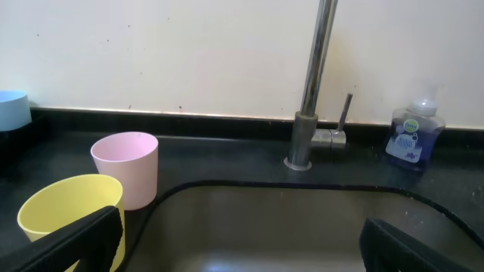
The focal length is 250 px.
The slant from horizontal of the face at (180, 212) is 87 degrees.
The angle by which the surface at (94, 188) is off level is 76 degrees.
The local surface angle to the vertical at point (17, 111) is 2 degrees.
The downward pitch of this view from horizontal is 27 degrees.
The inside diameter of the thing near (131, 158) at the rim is 2.6in.
